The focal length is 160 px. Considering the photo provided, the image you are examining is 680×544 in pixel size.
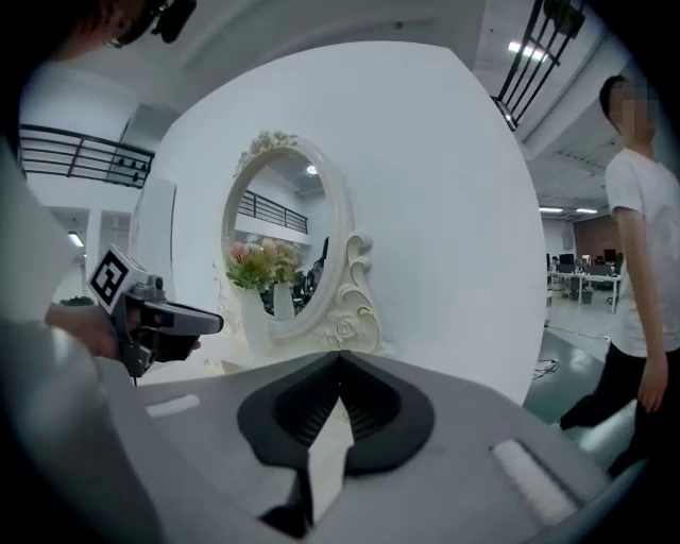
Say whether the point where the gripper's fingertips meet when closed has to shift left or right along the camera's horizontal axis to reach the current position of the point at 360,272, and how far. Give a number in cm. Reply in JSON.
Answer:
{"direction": "right", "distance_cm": 5.8}

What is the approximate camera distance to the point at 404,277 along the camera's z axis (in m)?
0.372

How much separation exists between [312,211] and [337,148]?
0.674 feet

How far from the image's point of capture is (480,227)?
12.17 inches

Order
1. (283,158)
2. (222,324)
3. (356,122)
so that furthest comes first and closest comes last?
(283,158), (356,122), (222,324)

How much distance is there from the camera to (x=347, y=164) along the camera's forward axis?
15.61 inches

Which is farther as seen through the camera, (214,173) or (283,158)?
(214,173)

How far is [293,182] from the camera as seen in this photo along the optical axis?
47.1 cm

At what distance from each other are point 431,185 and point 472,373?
0.507 meters

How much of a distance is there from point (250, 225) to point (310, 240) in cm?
27.8

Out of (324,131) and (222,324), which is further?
(324,131)

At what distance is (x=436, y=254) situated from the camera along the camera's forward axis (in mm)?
346

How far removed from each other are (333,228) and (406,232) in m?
0.179

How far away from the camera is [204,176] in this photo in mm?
665

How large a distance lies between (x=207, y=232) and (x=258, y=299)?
1.717 feet

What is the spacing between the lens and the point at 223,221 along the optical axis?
540 mm

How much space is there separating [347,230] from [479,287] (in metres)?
0.354

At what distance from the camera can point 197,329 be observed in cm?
15.4

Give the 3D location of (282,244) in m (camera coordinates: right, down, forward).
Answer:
(-0.178, -0.084, 0.477)

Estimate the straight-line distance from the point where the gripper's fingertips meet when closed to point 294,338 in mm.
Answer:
404

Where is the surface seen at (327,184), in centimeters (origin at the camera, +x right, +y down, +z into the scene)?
(-3.1, -22.9, 38.8)

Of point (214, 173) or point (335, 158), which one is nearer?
point (335, 158)

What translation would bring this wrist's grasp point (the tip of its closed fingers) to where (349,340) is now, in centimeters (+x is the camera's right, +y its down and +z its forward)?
(3.1, 12.1, 28.1)

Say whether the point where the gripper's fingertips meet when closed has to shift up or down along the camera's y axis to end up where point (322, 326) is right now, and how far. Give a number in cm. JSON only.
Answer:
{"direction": "down", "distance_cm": 9.8}

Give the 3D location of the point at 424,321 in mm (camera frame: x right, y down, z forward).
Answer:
(208, 122, 359)

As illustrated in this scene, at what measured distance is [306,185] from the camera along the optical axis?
1.486ft

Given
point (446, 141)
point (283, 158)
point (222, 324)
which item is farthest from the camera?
point (283, 158)
